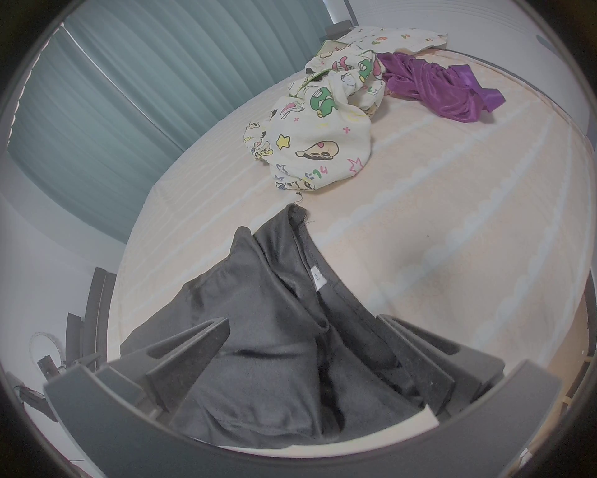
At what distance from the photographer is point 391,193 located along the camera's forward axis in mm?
154

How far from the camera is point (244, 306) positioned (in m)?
0.155

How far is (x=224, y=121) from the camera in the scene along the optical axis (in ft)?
2.552

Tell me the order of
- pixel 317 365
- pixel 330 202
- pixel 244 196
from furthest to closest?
pixel 244 196 > pixel 330 202 > pixel 317 365

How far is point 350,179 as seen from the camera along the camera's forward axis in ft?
0.604

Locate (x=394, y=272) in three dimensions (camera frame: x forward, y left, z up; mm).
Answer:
(123, -81, -27)

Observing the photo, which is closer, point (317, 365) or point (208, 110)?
point (317, 365)

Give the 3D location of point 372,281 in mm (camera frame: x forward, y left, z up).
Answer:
(128, -64, -36)

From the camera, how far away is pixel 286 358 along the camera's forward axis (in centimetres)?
11.0

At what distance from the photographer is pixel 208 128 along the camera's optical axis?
3.669ft

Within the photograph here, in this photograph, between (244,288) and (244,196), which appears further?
(244,196)

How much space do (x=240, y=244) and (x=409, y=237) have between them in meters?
0.175

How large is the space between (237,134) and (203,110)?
3.439ft

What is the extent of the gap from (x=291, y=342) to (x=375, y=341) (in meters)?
0.065

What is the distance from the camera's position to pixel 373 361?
91mm

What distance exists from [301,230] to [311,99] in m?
0.176

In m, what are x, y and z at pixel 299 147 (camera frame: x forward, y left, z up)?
(0.192, -0.002, 0.119)

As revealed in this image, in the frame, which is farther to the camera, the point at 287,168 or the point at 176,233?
the point at 176,233

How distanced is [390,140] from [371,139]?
28 millimetres

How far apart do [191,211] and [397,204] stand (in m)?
0.406

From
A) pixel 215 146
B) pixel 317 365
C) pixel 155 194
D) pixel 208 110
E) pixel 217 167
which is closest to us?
pixel 317 365

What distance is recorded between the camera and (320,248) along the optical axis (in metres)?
0.163

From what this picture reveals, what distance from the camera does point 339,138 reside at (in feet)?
0.561
